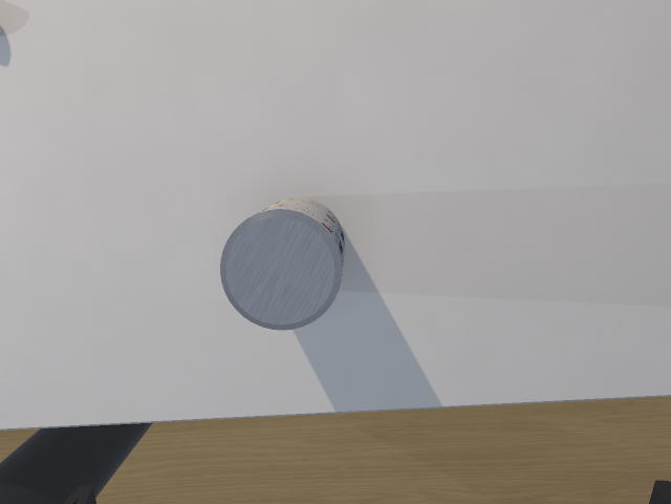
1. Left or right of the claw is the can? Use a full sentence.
Compared with the jaws, the can is off to the left.
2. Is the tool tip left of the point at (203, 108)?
no
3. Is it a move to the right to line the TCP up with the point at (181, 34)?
no
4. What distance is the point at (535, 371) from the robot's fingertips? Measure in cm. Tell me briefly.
Distance from the fingertips to the point at (535, 371): 38.8 centimetres.
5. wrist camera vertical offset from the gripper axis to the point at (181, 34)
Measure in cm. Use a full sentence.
The up/down move of the end effector in its own frame that lines it up with the point at (181, 34) is 3.5 centimetres up.
